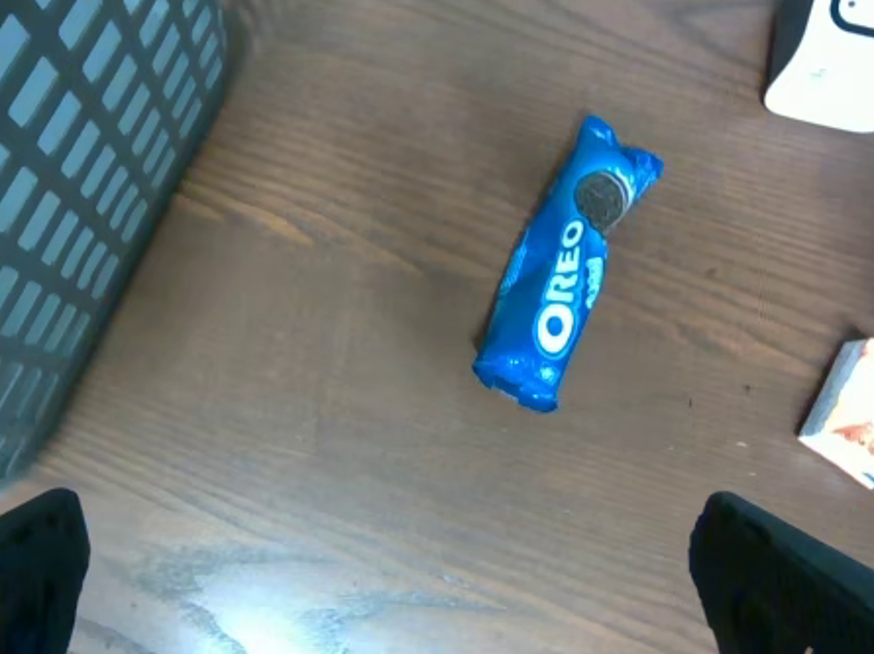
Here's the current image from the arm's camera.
The blue Oreo pack seen at (552, 279) is on the left or the right of the end effector?
Options: right | left
Answer:
right
Advance the TCP 0.12 m along its approach direction: would it remain short of the blue Oreo pack seen at (552, 279)?
Options: Yes | No
Answer:
Yes
